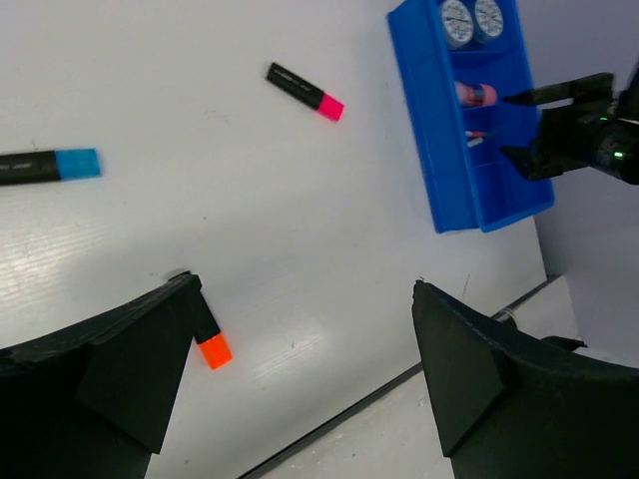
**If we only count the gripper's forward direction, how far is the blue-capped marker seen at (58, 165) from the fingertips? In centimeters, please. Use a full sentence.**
The forward offset of the blue-capped marker seen at (58, 165) from the gripper's fingertips along the approach axis is 18.4 centimeters.

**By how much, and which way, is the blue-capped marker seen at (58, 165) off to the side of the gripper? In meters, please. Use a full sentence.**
The side offset from the fingertips to the blue-capped marker seen at (58, 165) works out to 0.224 meters left.

